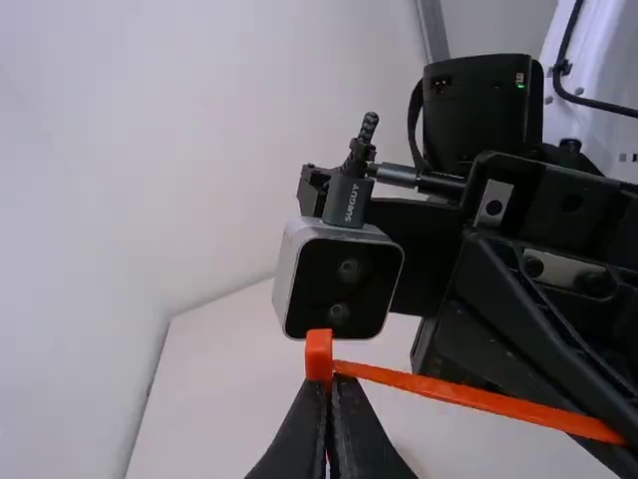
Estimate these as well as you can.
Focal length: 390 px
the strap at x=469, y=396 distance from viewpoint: 8 cm
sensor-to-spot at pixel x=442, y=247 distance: 16 cm
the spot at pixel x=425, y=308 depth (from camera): 16 cm
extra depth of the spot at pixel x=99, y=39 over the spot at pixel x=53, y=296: 12 cm
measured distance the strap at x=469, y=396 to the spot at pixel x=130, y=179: 89 cm
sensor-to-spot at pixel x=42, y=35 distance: 70 cm
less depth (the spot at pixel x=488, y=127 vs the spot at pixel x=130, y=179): The spot at pixel x=488, y=127
